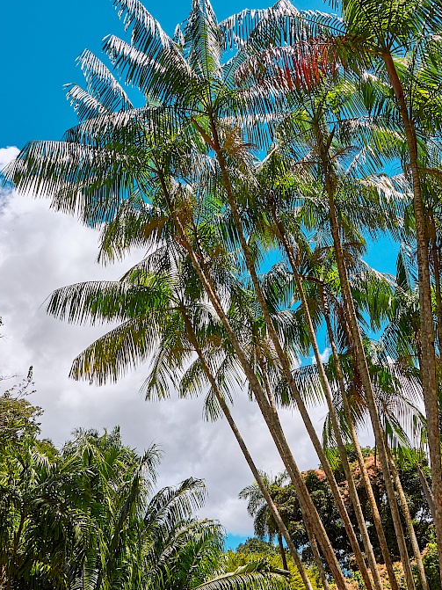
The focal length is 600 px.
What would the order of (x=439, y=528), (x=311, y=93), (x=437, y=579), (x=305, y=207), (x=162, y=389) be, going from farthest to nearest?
(x=437, y=579), (x=162, y=389), (x=305, y=207), (x=311, y=93), (x=439, y=528)

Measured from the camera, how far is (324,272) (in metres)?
9.87

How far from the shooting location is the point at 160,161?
326 inches

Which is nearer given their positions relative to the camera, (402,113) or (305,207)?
(402,113)

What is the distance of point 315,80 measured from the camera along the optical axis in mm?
6563

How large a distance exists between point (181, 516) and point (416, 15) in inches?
425

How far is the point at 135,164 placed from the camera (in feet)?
27.3

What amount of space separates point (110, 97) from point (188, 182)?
1.65 metres

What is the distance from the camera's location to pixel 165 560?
12.4 m

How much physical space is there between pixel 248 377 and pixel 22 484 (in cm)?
340

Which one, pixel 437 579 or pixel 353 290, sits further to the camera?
pixel 437 579

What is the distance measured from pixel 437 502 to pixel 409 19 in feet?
15.8

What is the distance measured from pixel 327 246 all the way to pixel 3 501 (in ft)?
18.6

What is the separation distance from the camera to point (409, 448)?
37.0 ft

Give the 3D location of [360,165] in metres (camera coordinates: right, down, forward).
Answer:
(2.14, -1.98, 9.12)

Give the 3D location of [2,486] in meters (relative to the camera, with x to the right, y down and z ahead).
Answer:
(-2.87, 2.52, 7.92)

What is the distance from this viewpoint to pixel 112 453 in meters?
11.1

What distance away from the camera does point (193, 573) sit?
12377 mm

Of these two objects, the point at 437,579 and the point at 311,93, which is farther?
the point at 437,579

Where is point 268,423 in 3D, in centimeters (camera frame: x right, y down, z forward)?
(62, 167, 782)

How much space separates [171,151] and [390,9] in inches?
133

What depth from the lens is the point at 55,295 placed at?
391 inches

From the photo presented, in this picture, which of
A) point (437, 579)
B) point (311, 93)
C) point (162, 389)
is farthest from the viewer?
point (437, 579)
